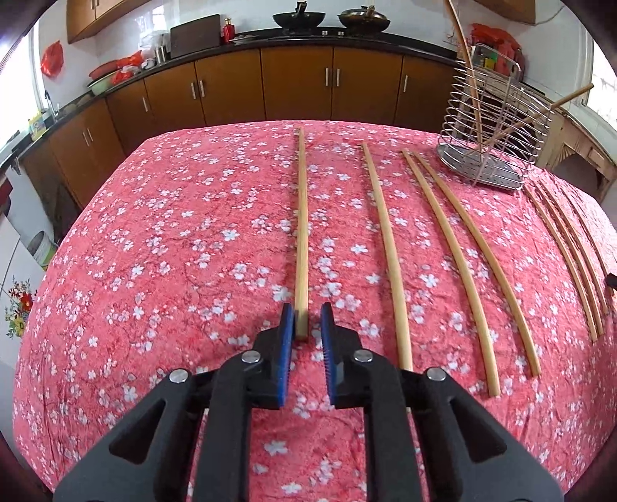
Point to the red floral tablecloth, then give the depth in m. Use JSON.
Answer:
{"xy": [154, 270], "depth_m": 0.148}

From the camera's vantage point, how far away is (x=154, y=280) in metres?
0.143

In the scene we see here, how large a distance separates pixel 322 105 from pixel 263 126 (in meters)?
1.075

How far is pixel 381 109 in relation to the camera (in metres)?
1.148

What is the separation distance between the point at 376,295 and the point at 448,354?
58mm

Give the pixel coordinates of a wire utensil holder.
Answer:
(489, 127)

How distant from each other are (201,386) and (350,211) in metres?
0.158

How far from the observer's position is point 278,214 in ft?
0.597

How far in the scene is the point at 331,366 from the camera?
7.6cm

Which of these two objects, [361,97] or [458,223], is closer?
[458,223]

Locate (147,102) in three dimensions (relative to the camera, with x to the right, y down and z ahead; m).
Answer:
(-1.004, -0.933, 1.019)

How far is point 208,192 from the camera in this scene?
20.3 cm

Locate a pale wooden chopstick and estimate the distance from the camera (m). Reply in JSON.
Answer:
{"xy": [302, 231], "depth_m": 0.166}

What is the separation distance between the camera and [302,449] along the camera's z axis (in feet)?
0.275

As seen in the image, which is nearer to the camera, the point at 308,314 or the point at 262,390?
the point at 262,390

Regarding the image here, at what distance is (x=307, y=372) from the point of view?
0.361 feet

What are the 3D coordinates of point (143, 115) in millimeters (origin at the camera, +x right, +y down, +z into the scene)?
(-1071, -884, 1085)

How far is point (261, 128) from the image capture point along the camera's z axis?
0.292 meters

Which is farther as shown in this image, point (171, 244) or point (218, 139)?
point (218, 139)

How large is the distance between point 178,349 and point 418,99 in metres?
1.506
